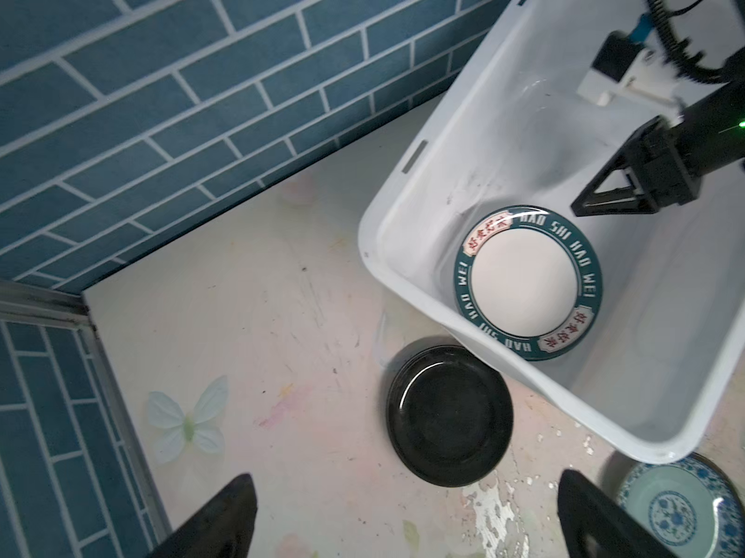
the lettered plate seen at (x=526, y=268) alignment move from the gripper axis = right 16.3 cm, down 5.5 cm
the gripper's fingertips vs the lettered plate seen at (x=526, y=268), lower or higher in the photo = lower
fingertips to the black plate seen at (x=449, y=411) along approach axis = 22.3 cm
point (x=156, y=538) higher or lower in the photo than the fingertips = lower
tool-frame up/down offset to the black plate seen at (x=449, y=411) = down 19.0 cm
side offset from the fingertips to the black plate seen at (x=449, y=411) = right 5.8 cm
